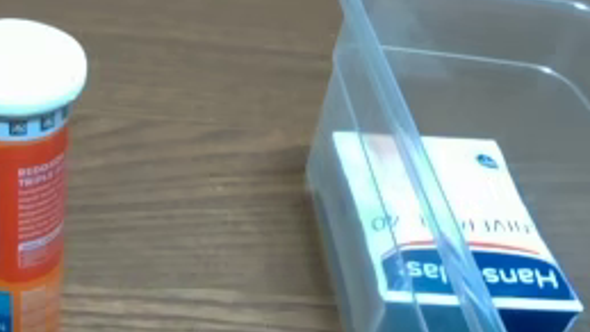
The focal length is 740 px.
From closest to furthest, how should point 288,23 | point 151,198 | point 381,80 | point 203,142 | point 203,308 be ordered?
point 381,80 → point 203,308 → point 151,198 → point 203,142 → point 288,23

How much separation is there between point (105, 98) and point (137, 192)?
77 millimetres

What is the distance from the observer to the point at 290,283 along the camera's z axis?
322mm

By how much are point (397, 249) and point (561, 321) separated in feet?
0.219

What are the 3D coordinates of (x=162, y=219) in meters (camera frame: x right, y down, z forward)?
(-0.061, 0.025, 0.334)

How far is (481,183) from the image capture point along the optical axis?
32.9cm

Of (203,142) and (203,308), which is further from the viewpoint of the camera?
(203,142)

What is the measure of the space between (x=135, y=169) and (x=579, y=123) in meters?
0.218

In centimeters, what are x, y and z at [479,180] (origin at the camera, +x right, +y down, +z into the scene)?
(7.7, 0.7, 32.9)

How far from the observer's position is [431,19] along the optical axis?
356 mm

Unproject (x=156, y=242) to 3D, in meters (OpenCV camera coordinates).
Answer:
(-0.062, 0.034, 0.321)

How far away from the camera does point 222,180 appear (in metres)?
0.365

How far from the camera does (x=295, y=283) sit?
0.323 metres

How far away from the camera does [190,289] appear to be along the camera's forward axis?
0.997ft

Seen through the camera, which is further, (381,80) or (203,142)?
(203,142)

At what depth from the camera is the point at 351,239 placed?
1.043ft

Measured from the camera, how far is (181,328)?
0.286m

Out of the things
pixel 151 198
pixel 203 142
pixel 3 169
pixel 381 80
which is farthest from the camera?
pixel 203 142

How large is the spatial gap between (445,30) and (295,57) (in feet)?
0.452

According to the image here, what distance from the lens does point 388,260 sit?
28.0 centimetres

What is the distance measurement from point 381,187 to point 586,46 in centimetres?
14.0

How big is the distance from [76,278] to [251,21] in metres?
0.262

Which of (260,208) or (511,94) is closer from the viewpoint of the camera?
(260,208)
